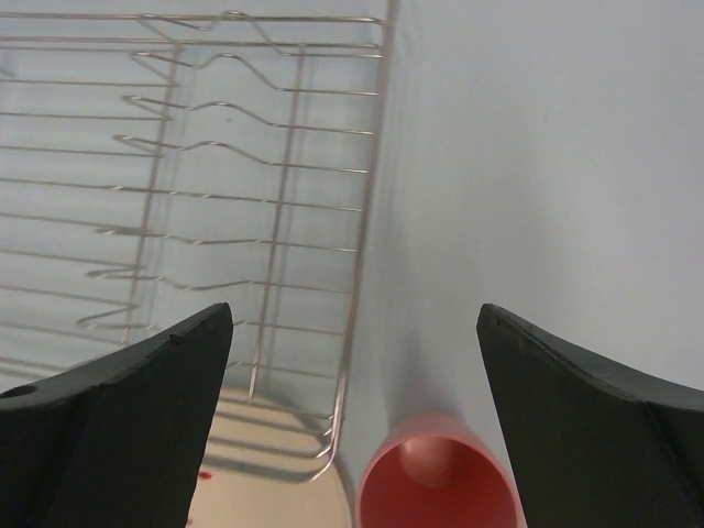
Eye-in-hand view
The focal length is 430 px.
> Tell me how far into the scene the pink cup near (439,485) sits, measured from the camera.
1. 29.0 cm 2. 17.4 cm
1
> What's the camera depth reading for the point at (655,37)?
1. 68.7 cm 2. 32.2 cm
2
> In terms of distance to the camera, which is greater: the point at (120,404) or the point at (421,61)?
1. the point at (421,61) 2. the point at (120,404)
1
> If you stretched a string from the pink cup near (439,485) straight to the point at (677,106), how long would it be?
1. 61.9 cm 2. 32.1 cm
2
> From this vantage point, how far off is the point at (329,399)?
1. 63.8 cm 2. 31.8 cm
2
> How far does the point at (631,218) lie from the point of view of this shot?
1. 45.1 cm 2. 30.3 cm
2
> I'd like the distance from the camera to the point at (677,106).
1. 31.1 cm 2. 55.0 cm 3. 97.1 cm 4. 17.6 cm
1
> How far apart, point to point, are the point at (421,61) and the point at (631,218)?
1. 9.8 cm 2. 20.1 cm
2
